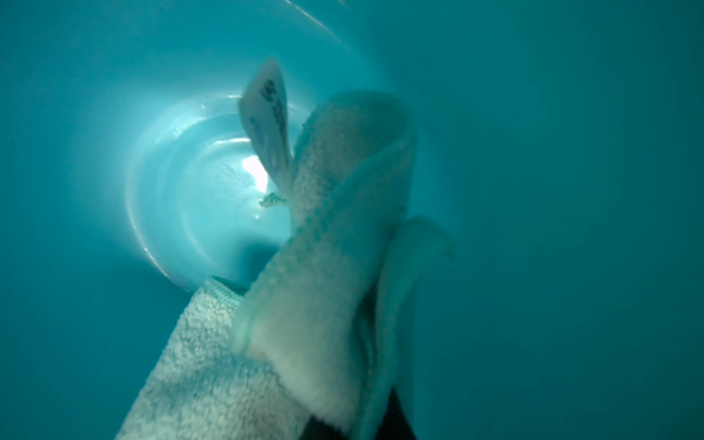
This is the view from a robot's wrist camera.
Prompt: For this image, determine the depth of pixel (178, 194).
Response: Roughly 126 millimeters.

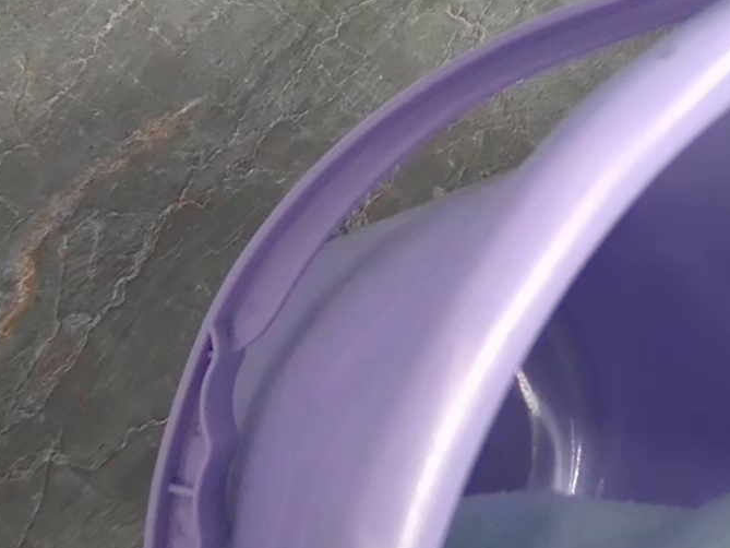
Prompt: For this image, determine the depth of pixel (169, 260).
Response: Roughly 293 millimeters.

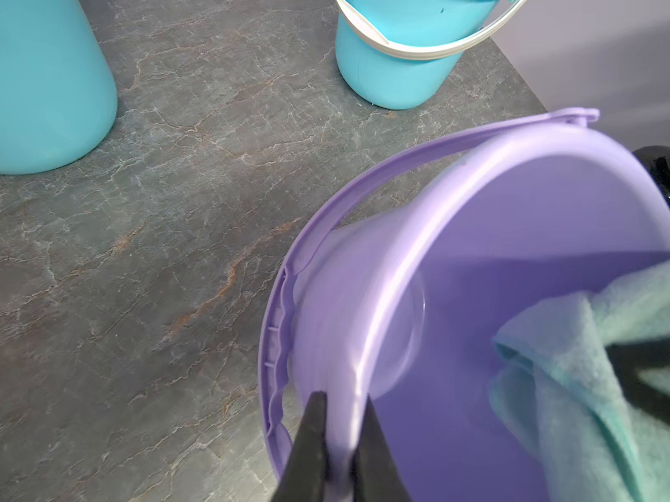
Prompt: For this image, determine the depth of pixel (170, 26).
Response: Roughly 389 millimeters.

